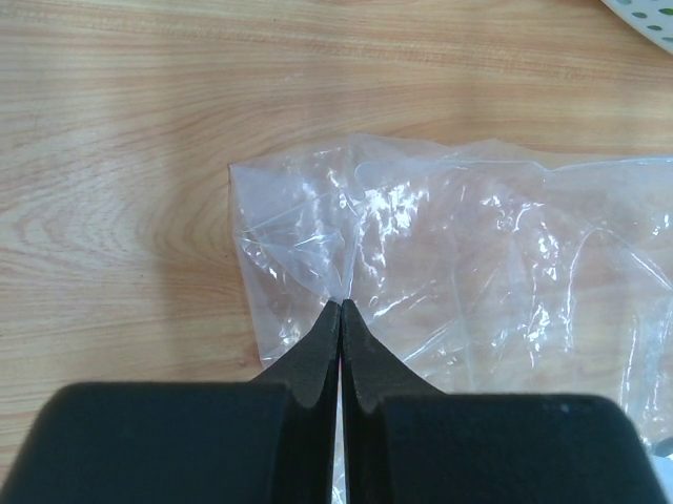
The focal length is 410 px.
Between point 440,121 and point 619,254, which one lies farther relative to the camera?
point 619,254

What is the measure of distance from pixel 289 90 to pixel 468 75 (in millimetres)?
75

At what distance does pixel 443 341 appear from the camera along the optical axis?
0.628 feet

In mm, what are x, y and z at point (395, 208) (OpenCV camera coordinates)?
(21, -19, 167)

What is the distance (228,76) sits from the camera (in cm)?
13.4

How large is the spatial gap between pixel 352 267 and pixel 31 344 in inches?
4.43

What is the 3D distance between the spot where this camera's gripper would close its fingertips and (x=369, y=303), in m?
0.027

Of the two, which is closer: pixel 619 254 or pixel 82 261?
pixel 82 261

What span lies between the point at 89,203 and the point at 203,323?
0.055 meters

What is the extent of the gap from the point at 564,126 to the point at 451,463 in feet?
0.656

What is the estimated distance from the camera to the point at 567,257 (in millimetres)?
207

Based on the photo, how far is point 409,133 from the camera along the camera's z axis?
16.2 cm

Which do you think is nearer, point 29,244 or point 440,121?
point 29,244

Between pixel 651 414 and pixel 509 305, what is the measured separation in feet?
0.497

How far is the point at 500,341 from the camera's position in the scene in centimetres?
20.3

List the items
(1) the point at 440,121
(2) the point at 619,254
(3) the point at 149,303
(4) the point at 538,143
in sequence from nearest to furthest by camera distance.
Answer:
(3) the point at 149,303 → (1) the point at 440,121 → (4) the point at 538,143 → (2) the point at 619,254

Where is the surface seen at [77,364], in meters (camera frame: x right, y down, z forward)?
(-0.090, 0.037, 0.137)

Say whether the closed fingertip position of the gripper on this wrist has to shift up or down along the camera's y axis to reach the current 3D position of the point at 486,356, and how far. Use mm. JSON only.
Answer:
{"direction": "down", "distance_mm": 30}

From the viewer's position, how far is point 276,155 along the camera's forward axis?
0.145 metres

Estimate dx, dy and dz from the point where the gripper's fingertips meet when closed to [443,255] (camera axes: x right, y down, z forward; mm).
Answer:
(45, -20, 31)

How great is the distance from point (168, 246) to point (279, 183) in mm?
44

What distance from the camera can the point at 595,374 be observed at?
0.237m

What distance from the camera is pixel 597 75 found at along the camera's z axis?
18.9cm

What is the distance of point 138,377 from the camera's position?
0.476ft

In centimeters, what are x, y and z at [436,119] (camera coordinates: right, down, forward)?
(3.8, -5.5, 16.5)

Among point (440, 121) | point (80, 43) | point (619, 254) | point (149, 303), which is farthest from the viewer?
point (619, 254)

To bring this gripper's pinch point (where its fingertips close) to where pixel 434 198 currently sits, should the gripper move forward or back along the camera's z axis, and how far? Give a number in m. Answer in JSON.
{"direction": "forward", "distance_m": 0.023}
